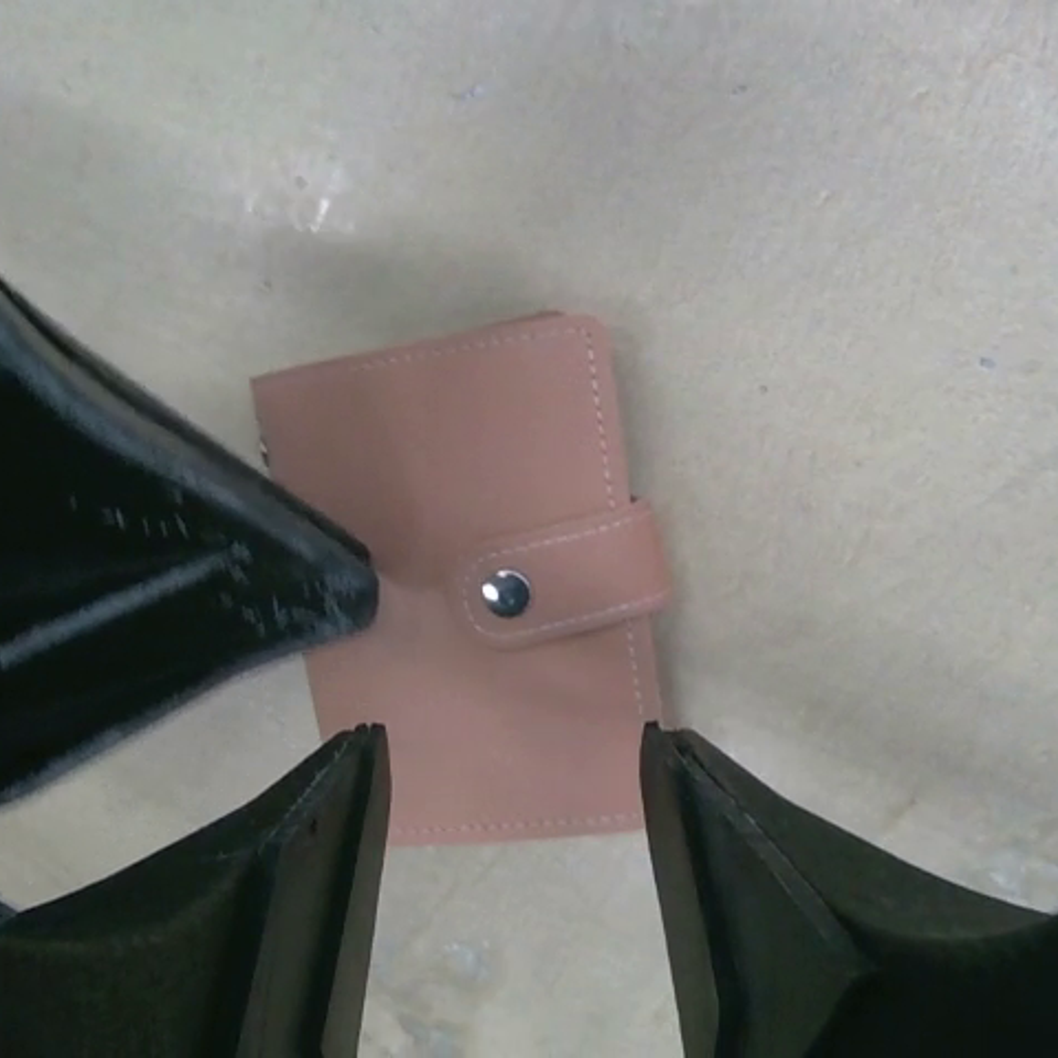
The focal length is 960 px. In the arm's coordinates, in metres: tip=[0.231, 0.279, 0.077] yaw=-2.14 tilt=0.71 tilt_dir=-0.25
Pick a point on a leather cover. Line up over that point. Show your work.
Leather cover: at (446, 439)
Where the gripper would land: (583, 639)
Error right in the picture ≈ -0.028 m
Error up in the picture ≈ 0.040 m
Picture right, in the arm's axes = (cos(yaw), sin(yaw)) = (cos(-2.14), sin(-2.14)) = (-0.539, -0.842)
Picture up, in the arm's axes = (-sin(yaw), cos(yaw)) = (0.842, -0.539)
Move = error right * picture right + error up * picture up = -0.028 * (-0.539, -0.842) + 0.040 * (0.842, -0.539) = (0.049, 0.002) m
Goal = tip + move = (0.231, 0.279) + (0.049, 0.002) = (0.280, 0.281) m
Distance to move = sqrt(0.049^2 + 0.002^2) = 0.049 m
Lined up already (within 0.02 m)? 0.049 >= 0.02, so no
